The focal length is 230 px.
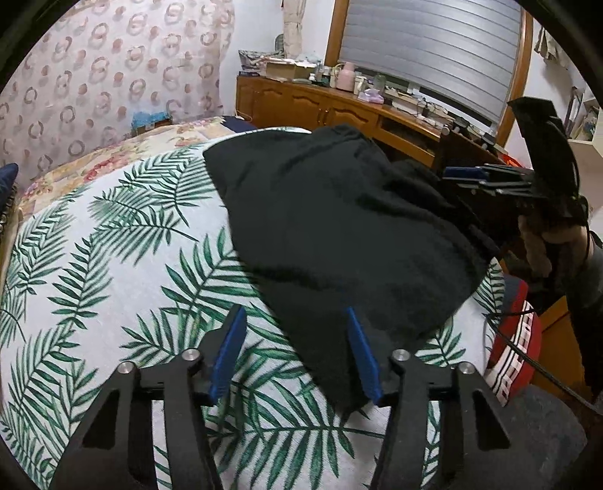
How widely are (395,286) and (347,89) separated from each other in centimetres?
169.9

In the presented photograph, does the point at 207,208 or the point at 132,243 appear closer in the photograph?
the point at 132,243

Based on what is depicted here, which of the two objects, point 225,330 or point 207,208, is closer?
point 225,330

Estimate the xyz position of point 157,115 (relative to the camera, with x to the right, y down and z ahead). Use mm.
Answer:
(-1071, -1079, 1331)

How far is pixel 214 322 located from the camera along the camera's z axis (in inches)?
5.78

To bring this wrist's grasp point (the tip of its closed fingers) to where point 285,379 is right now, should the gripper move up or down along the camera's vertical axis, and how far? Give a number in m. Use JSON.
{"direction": "down", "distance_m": 0.041}

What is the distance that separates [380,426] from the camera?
11.0 centimetres

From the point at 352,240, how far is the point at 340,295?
5.5cm

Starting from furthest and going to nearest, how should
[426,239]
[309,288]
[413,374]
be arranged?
[426,239] → [309,288] → [413,374]

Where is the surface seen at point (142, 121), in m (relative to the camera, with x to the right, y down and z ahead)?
(-1.162, -1.009, 1.265)

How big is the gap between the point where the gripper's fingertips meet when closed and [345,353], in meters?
0.039

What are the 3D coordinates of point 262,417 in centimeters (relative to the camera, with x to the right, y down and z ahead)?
(-2.0, 9.3, 11.0)

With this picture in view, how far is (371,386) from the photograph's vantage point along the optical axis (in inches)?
2.71

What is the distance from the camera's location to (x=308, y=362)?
0.443ft

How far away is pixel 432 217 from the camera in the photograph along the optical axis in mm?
216

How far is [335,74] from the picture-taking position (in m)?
1.341

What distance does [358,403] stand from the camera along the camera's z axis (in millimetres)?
117

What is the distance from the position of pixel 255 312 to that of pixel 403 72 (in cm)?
181.3

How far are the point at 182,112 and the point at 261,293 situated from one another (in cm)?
204.2

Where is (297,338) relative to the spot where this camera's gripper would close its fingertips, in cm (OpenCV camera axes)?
(0.1, 1.9, 1.3)

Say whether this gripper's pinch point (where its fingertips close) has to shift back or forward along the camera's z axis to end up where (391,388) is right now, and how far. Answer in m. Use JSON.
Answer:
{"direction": "back", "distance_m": 0.068}

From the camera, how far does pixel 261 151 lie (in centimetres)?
27.1

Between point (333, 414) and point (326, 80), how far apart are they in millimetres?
1941

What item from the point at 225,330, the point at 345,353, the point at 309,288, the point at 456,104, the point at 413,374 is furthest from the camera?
the point at 456,104

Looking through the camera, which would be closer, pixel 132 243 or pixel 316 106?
pixel 132 243

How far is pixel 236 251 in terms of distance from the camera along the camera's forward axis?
0.192m

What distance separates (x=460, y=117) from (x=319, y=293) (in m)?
1.523
